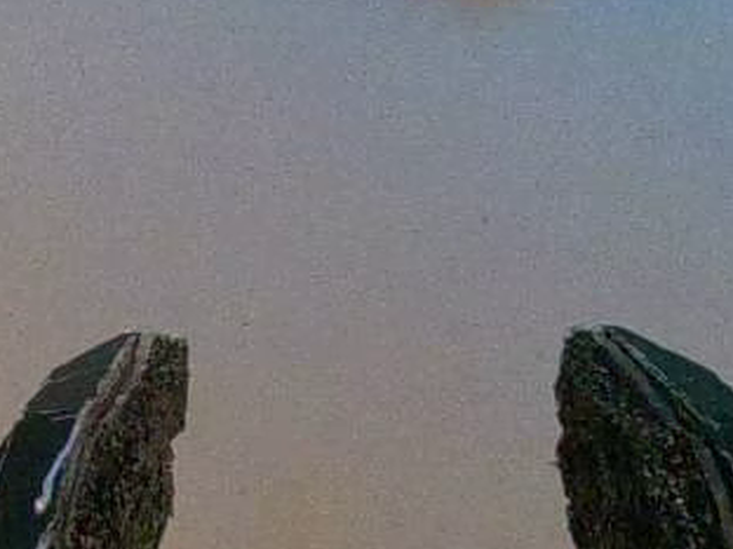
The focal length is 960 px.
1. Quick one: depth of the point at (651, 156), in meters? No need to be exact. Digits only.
0.21
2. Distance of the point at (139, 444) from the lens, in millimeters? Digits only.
97
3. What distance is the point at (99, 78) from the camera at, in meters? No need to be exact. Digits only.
0.20
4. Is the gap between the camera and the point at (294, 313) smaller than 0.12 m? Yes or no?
No.
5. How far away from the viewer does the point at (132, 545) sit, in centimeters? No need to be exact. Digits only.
10
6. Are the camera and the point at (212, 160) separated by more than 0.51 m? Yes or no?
No.
